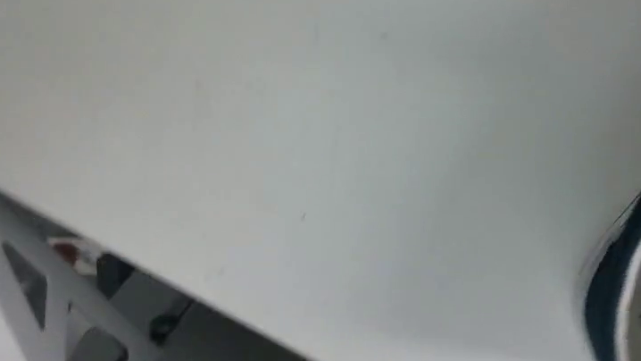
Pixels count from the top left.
The spot at (496, 231) — depth? Answer in centimeters. No need to be exact. Just the number.
=> 34
Report the depth value at the spot at (417, 65). Answer in centimeters. No need to be exact. Just the number.
=> 34
The spot at (428, 87) from the spot at (262, 278), distance? Answer in centimeters. No need to be exact. Just the number.
=> 11
Say the depth of the spot at (428, 87). Answer in centimeters. No need to be exact. Just the number.
=> 34
the camera and the spot at (262, 278) less than 68 centimeters apart? Write 1 for yes and 0 for no.
=> 1
please estimate depth for the spot at (518, 351)
Answer in centimeters. No need to be exact. Just the number.
=> 34
Tell me the distance from the viewpoint to the spot at (304, 226). Answer in centimeters. No need to be exact. Just the number.
=> 36
